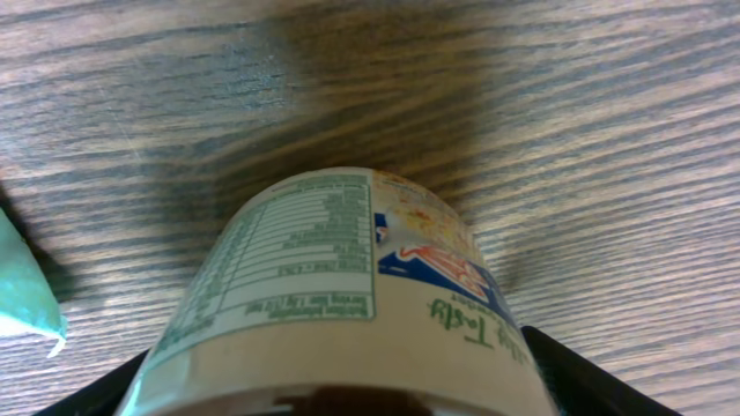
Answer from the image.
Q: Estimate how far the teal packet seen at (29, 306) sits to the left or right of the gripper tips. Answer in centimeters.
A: 7.8 cm to the left
